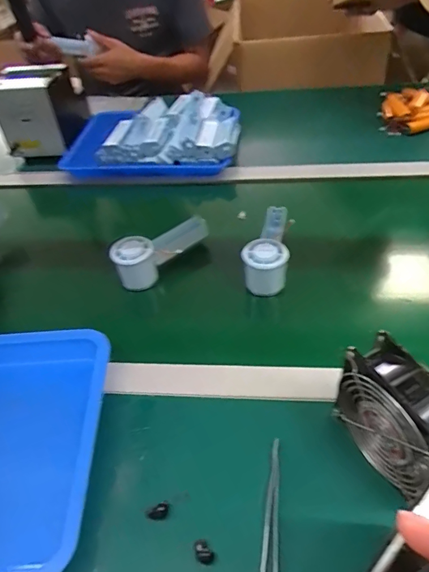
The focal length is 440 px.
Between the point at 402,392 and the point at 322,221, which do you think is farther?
the point at 322,221

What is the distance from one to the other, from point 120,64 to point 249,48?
1.048ft

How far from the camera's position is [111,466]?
433mm

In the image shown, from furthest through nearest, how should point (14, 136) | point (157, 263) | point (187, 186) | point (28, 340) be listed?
point (14, 136), point (187, 186), point (157, 263), point (28, 340)

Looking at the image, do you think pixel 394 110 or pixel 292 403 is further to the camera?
pixel 394 110

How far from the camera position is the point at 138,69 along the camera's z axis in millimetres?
1119

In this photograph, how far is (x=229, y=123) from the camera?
830mm

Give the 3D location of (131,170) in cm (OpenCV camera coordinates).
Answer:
(-15.6, -21.8, 82.1)

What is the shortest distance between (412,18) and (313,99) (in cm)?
48.6

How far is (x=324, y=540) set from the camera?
38.1 cm

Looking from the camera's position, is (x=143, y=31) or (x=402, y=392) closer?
(x=402, y=392)

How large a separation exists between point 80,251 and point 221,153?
1.016ft

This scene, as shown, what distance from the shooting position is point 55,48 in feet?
3.409

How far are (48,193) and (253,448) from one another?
0.678 metres

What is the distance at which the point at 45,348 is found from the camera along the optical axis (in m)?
0.528

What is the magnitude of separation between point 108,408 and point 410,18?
1.336m

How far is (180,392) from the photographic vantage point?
498 mm

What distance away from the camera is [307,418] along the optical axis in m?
0.453

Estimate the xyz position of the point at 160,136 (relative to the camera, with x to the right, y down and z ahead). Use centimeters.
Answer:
(-10.5, -29.1, 84.8)

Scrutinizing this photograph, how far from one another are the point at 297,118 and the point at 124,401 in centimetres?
79.5

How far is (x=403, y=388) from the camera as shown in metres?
0.346

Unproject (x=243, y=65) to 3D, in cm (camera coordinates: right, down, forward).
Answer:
(7.4, -56.1, 110.7)

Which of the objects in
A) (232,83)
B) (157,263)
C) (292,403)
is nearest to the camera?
(292,403)
